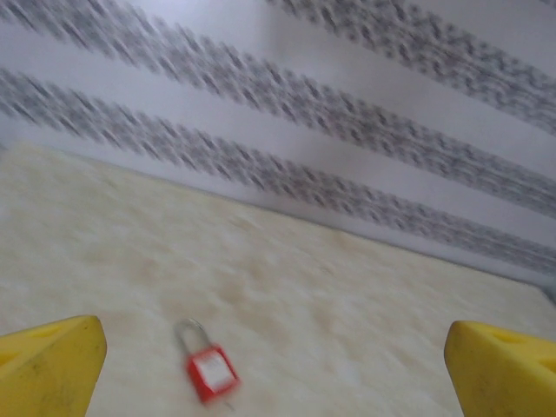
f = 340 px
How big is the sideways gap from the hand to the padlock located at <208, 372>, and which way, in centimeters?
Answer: left by 6.5 cm
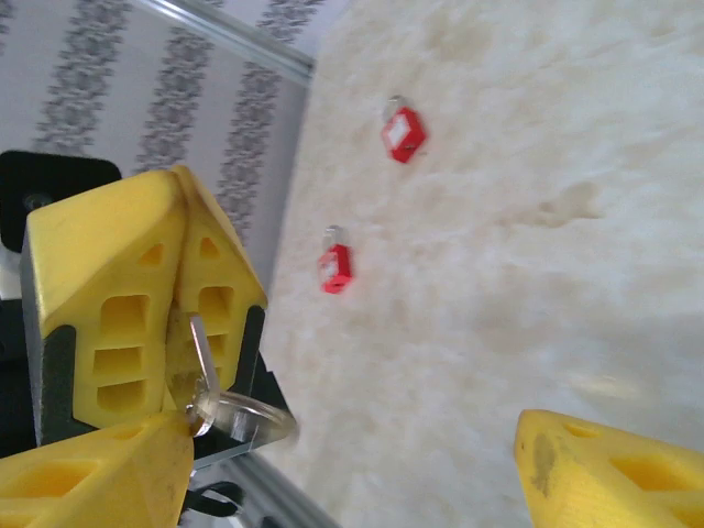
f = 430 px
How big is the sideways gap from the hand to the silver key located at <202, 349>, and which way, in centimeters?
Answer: left by 3.6 cm
